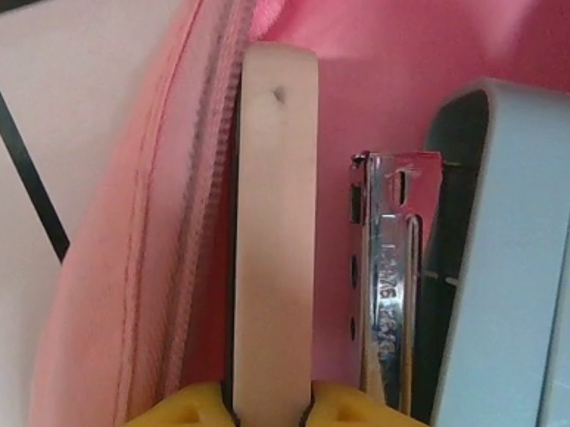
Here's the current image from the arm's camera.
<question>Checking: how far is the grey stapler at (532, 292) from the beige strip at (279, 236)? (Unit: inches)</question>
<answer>Around 1.9 in.</answer>
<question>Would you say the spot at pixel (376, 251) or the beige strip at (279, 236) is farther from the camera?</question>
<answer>I think the spot at pixel (376, 251).</answer>
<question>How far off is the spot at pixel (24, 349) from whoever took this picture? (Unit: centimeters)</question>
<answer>It's about 12.8 cm away.</answer>
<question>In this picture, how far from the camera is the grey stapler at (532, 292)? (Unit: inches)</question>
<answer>The grey stapler at (532, 292) sits about 4.0 in away.</answer>
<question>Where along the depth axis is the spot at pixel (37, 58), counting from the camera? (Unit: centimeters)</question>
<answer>Depth: 12.9 cm.</answer>
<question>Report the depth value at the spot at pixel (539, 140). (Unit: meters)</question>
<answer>0.105 m or so.</answer>
